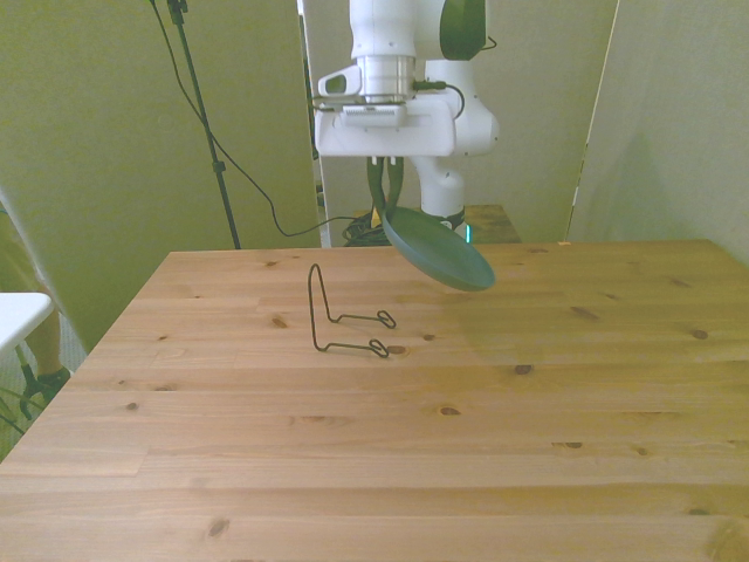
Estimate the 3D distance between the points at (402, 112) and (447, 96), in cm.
6.3
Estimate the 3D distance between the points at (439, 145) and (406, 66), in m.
0.109
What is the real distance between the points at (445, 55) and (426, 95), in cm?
9.8
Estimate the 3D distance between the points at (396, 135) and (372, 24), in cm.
13.7
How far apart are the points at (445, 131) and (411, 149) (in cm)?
5.1
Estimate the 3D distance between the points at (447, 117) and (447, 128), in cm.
1.3
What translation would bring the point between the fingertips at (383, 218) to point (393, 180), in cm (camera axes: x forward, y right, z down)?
-2.5, 1.5, -5.1
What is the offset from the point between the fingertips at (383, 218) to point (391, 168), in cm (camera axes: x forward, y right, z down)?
-4.0, 1.1, -6.6
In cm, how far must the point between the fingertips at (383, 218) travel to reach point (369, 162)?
8.6
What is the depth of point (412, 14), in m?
0.583
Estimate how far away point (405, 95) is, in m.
0.614
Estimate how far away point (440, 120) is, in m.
0.609
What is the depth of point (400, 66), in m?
0.590
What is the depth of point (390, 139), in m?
0.636
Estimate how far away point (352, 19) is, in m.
0.586
